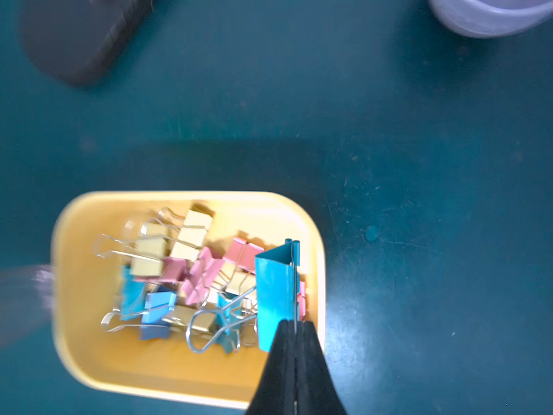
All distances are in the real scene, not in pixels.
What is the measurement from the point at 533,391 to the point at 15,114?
0.653 m

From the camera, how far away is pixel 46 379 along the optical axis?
320mm

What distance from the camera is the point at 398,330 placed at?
0.755 ft

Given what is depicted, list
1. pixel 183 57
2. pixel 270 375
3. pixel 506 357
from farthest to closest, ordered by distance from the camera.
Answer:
pixel 183 57
pixel 506 357
pixel 270 375

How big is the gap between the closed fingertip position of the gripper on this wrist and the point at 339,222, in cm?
15.9

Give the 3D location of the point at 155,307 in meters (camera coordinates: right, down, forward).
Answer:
(-0.128, 0.099, 0.260)

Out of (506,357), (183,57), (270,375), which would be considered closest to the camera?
(270,375)

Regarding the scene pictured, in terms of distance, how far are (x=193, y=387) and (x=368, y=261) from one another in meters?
0.195

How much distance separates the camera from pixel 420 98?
0.221m

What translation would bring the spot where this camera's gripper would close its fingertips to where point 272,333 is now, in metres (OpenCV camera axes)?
(-0.008, 0.005, 0.012)

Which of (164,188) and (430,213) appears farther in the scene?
(164,188)

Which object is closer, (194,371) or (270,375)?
(270,375)

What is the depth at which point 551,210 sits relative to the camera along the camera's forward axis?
20.0cm

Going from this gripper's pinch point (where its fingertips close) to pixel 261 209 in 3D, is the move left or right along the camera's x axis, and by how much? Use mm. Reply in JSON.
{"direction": "left", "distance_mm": 21}

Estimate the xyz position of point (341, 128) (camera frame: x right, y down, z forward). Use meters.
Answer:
(0.070, -0.077, 0.237)

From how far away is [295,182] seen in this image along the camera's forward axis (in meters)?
0.248

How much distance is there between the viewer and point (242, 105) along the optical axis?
0.850 feet

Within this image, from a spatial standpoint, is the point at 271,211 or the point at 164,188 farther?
the point at 164,188

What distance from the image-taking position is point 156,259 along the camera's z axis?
0.833ft

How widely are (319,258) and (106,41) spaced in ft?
1.054

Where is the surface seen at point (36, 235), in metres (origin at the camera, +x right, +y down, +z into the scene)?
(-0.304, 0.033, 0.318)

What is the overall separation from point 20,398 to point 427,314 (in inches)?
19.95

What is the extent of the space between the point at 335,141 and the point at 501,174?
0.524ft

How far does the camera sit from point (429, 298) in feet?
0.733

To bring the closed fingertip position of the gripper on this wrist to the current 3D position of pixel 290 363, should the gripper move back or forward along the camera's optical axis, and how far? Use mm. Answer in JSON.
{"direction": "back", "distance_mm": 22}

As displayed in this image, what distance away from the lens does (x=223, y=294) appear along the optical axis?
258mm

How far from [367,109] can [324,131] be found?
4.7 cm
